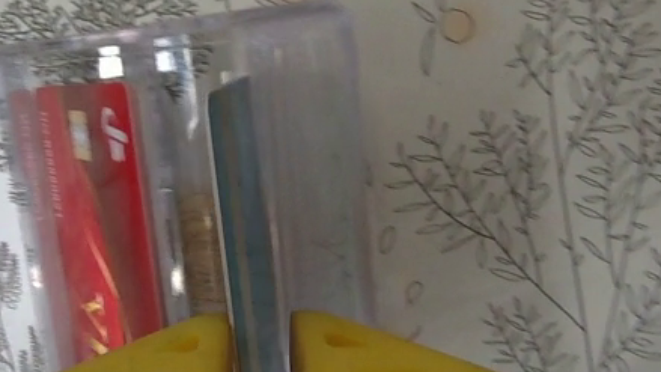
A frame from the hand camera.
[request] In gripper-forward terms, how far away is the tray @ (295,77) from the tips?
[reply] 7 cm
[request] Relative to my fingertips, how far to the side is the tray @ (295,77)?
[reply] 1 cm right
